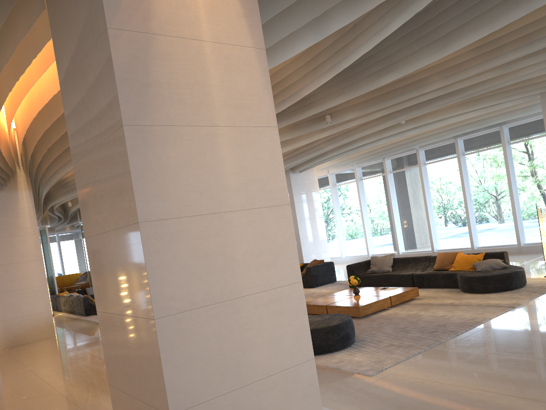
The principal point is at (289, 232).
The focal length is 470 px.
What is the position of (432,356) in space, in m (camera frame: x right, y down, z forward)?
(1.62, 1.40, 5.33)

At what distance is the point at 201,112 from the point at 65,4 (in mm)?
1392

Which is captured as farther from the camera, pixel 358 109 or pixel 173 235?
pixel 358 109

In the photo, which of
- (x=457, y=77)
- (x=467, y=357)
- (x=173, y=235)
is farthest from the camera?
(x=457, y=77)

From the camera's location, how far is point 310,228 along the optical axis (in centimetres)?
1658

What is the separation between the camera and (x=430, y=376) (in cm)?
473

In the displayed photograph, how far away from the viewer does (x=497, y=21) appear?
206 inches

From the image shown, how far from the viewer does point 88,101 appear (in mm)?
3461

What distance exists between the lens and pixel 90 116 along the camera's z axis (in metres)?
3.46

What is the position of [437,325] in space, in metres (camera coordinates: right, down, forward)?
(2.07, 1.30, 6.62)

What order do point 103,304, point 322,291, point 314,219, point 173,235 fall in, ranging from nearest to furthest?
point 173,235, point 103,304, point 322,291, point 314,219

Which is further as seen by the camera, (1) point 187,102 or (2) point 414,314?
(2) point 414,314

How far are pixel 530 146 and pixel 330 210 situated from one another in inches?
314

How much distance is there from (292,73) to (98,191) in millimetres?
3825

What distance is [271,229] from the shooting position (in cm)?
365

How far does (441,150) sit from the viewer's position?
47.8ft

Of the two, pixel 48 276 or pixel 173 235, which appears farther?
pixel 48 276

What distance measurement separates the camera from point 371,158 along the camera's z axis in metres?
16.3

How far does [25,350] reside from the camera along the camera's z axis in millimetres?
10050

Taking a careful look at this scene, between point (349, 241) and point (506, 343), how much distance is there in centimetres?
1280

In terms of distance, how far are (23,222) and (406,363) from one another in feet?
31.9

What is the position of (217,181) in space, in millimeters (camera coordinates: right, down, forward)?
(-514, -366, 3393)

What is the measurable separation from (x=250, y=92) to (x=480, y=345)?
391 centimetres
